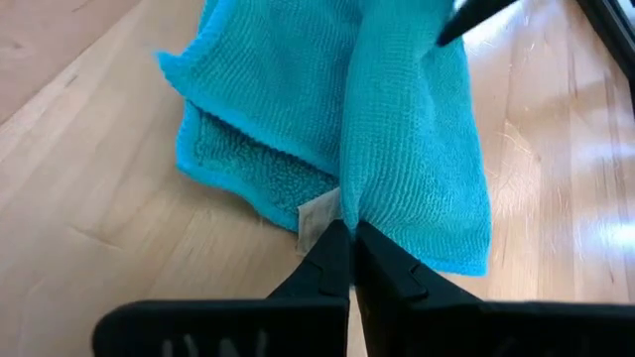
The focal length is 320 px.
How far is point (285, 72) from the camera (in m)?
0.117
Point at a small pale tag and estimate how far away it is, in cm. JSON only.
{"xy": [318, 212], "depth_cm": 11.0}
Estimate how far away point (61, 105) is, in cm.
7.9
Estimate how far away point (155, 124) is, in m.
0.092
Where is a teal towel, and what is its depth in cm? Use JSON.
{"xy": [318, 82], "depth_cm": 12.4}
